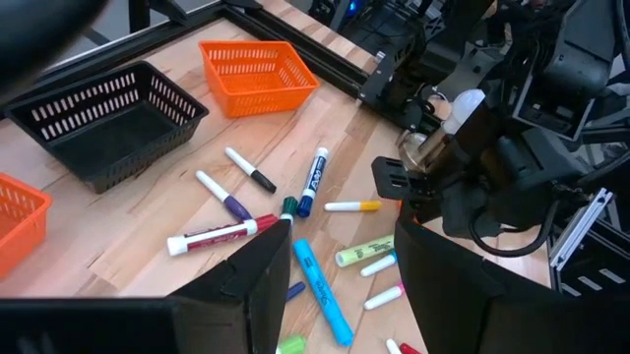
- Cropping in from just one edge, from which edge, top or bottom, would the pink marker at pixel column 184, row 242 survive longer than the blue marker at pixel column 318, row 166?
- top
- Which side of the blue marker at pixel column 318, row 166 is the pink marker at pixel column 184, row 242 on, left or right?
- left
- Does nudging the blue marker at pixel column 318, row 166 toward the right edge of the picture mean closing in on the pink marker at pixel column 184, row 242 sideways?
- no
